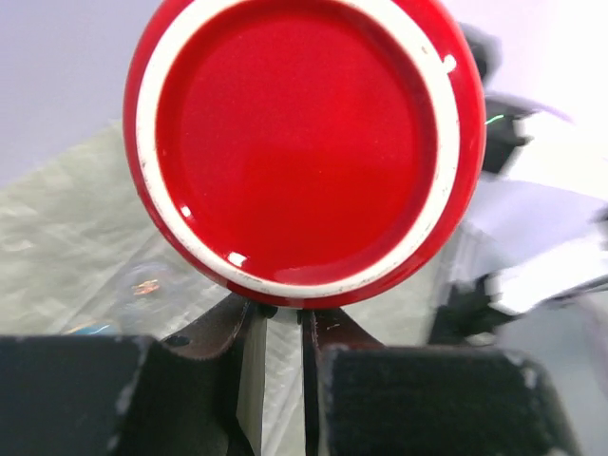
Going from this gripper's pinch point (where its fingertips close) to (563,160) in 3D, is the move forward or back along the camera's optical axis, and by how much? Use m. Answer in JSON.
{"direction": "forward", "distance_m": 0.247}

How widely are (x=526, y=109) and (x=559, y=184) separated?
3.67 inches

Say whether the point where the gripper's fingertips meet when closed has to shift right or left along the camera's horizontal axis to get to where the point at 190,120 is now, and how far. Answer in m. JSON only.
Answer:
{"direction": "left", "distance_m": 0.018}

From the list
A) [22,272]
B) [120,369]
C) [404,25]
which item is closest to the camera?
[120,369]

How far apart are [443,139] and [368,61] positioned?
2.0 cm

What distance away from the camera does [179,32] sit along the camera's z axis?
0.233 feet

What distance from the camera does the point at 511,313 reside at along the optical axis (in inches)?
24.11

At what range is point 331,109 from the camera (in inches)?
2.94

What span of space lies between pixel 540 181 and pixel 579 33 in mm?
368

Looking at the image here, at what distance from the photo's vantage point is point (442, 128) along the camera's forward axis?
0.228 ft

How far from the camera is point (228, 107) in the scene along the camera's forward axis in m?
0.077

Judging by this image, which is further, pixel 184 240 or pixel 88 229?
pixel 88 229

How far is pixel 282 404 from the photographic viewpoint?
1.754 feet

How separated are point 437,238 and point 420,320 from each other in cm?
68.2

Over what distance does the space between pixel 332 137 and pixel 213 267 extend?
0.132 ft

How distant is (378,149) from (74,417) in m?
0.065

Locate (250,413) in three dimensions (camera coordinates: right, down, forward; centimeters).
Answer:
(-1.2, 4.3, 8.6)

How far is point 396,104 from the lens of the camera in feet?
0.236

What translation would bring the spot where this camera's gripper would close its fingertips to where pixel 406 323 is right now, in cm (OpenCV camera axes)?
(19.9, 15.6, 54.5)

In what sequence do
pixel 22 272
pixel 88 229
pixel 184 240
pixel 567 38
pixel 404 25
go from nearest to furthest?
pixel 404 25, pixel 184 240, pixel 22 272, pixel 88 229, pixel 567 38

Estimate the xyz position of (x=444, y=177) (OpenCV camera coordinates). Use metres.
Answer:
(0.028, -0.011, 0.073)

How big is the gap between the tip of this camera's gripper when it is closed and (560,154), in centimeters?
38.4

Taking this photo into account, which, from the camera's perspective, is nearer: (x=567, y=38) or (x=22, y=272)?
(x=22, y=272)

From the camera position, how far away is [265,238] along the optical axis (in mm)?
85

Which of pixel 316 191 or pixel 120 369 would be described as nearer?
pixel 120 369

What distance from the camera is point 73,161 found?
0.602m

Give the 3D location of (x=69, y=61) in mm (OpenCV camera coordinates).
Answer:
(-325, -236, 512)
